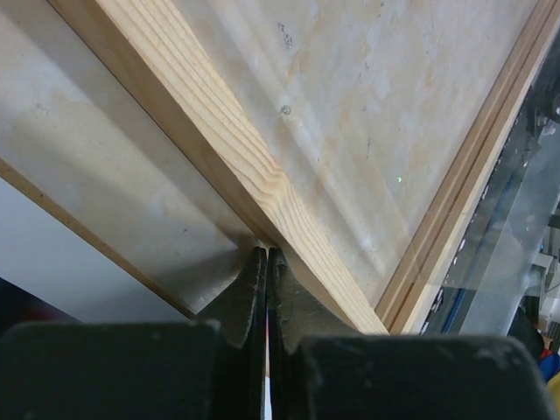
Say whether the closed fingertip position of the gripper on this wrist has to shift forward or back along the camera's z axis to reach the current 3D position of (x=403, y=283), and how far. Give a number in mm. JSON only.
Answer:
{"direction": "forward", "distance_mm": 128}

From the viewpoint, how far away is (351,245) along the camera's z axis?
0.701ft

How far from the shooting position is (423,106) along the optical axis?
0.24 m

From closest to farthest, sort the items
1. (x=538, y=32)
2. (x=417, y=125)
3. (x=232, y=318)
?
1. (x=232, y=318)
2. (x=417, y=125)
3. (x=538, y=32)

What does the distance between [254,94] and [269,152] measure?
27mm

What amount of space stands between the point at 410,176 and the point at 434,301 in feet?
0.54

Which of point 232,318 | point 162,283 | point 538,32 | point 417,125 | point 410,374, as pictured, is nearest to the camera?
point 410,374

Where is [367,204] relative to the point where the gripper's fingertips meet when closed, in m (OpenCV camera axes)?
(0.054, -0.023, 0.065)

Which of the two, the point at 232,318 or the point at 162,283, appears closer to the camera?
the point at 232,318

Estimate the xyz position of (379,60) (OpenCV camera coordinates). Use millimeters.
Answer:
(49, -74, 187)

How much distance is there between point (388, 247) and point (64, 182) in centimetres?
20.5

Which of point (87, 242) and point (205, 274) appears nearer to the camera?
point (87, 242)

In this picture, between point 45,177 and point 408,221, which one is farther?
point 408,221

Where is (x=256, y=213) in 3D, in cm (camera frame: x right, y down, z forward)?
(-0.8, 0.1, 12.6)

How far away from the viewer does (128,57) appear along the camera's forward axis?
0.276 feet

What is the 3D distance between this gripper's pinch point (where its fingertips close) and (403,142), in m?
0.13

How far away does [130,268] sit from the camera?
0.364 feet

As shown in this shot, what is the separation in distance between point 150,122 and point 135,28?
30mm

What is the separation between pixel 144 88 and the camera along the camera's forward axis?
9.2 cm

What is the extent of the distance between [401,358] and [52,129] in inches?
3.53

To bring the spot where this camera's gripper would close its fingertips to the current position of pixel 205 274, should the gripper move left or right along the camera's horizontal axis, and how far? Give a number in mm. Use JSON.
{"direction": "left", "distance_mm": 22}

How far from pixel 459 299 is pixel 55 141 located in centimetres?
43.5

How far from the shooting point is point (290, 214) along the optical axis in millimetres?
132

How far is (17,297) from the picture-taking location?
0.09 meters

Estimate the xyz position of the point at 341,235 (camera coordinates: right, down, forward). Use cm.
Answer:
(3.3, 1.4, 20.3)

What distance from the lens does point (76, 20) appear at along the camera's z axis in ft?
0.27

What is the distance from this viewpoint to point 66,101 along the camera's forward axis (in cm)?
8.8
